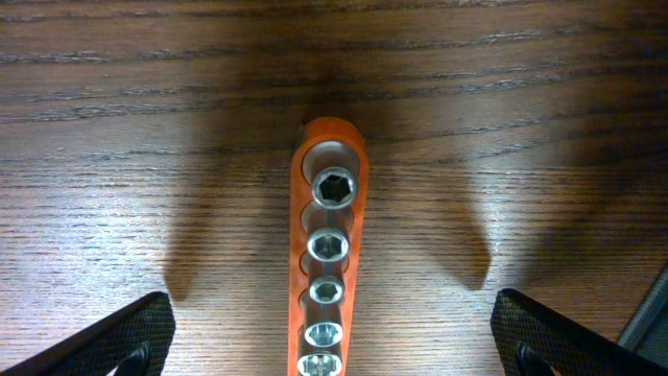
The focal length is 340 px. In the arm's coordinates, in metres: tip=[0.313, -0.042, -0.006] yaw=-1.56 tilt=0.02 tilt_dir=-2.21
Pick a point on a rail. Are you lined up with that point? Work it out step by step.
Rail: pixel (357, 222)
Spot straight below the gripper: (331, 308)
Gap right in the image: about 0.005 m
Gap up in the image: about 0.033 m
Image right, in the arm's axes = (cos(yaw), sin(yaw)) = (cos(-1.56), sin(-1.56)) = (0.011, -1.000)
Image up, in the arm's axes = (-sin(yaw), cos(yaw)) = (1.000, 0.011)
Move = gap right * image right + gap up * image up = 0.005 * (0.011, -1.000) + 0.033 * (1.000, 0.011) = (0.033, -0.005) m
Goal = tip + move = (0.313, -0.042) + (0.033, -0.005) = (0.346, -0.047) m
Length of the move = sqrt(0.033^2 + (-0.005)^2) = 0.033 m
Lined up (within 0.02 m)? 0.033 >= 0.02, so no
